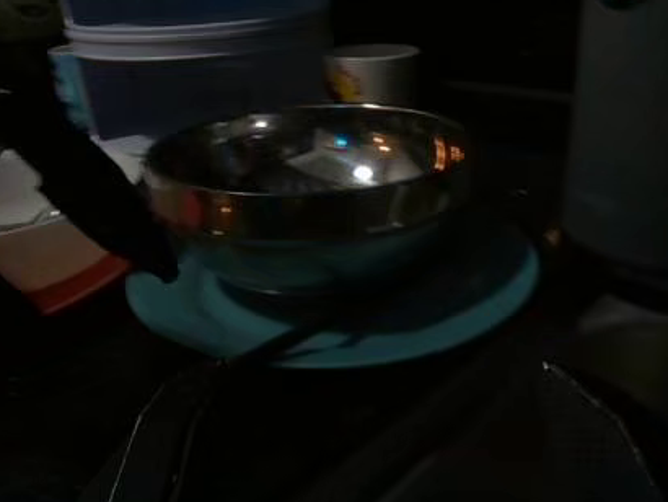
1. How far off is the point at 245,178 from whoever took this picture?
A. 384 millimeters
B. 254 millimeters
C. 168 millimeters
A
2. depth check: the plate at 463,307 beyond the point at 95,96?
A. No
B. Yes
A
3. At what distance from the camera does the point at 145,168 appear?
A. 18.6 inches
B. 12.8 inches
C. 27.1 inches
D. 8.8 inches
B
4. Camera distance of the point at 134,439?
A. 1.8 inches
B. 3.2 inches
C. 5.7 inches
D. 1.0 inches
B
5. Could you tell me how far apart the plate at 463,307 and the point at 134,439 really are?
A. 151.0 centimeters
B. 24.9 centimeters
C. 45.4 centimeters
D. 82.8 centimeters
B
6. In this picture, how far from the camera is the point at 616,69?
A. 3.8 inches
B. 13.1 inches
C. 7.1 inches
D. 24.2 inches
B
